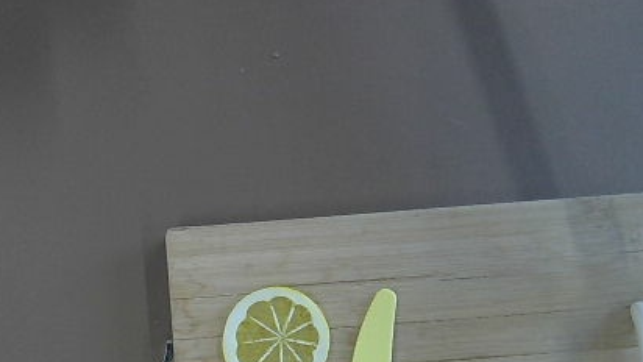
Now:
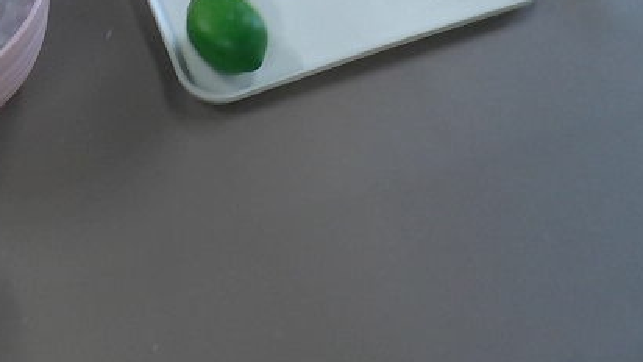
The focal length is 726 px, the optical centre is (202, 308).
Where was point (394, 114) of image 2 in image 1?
out of view
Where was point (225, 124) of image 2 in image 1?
out of view
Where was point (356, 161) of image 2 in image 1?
out of view
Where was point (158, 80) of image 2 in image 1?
out of view
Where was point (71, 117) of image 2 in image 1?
out of view
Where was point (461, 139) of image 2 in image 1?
out of view
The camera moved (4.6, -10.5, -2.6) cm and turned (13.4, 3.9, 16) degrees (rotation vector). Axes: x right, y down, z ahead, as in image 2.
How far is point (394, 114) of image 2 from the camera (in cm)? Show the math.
Same point in image 1: out of view, so can't triangulate
Depth by eye ≈ 51.3 cm
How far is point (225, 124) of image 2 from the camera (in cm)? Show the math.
Same point in image 1: out of view, so can't triangulate
Depth by eye ≈ 51.3 cm
